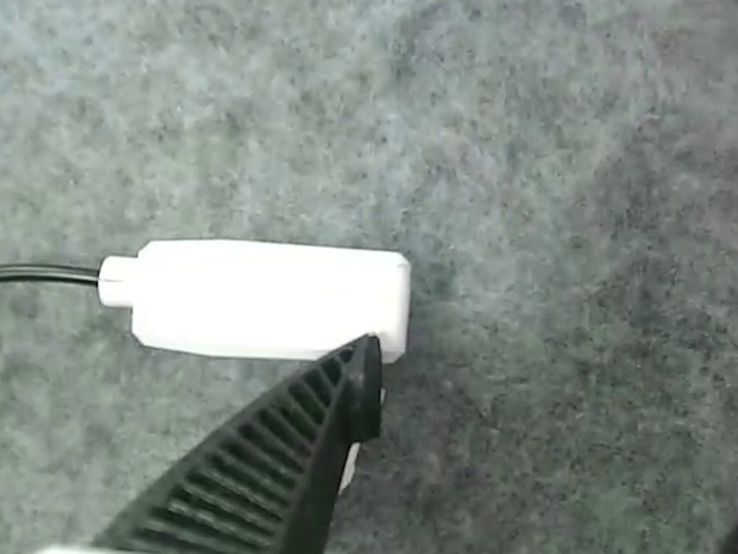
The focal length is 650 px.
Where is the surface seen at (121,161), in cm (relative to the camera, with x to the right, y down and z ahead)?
(-5.4, -2.5, 14.6)

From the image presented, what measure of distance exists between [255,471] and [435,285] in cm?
6.8

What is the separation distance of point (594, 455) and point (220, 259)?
0.311 ft

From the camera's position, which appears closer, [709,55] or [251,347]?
[251,347]

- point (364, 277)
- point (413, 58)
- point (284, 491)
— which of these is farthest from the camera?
point (413, 58)

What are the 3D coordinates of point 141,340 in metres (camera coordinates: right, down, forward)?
(-0.046, 0.013, 0.137)

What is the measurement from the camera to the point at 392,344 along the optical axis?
0.13 metres

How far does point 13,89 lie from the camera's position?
0.15 metres

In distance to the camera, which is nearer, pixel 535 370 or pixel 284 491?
pixel 284 491

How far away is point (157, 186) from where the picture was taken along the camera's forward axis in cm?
14.6

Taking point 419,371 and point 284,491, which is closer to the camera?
point 284,491

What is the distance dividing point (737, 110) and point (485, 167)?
7.0cm

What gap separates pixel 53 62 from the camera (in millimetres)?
147

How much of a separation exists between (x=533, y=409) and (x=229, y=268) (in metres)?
0.07

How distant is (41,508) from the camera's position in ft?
0.45

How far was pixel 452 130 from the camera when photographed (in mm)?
154

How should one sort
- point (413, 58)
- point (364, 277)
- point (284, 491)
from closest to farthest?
point (284, 491), point (364, 277), point (413, 58)

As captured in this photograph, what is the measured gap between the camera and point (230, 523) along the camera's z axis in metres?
0.09

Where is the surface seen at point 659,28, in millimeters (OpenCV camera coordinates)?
(75, -64, 162)

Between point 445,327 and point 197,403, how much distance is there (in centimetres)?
5.6

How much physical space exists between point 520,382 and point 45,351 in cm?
10.2

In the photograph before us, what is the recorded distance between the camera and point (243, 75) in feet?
0.49

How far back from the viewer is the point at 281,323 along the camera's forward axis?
13.4 cm
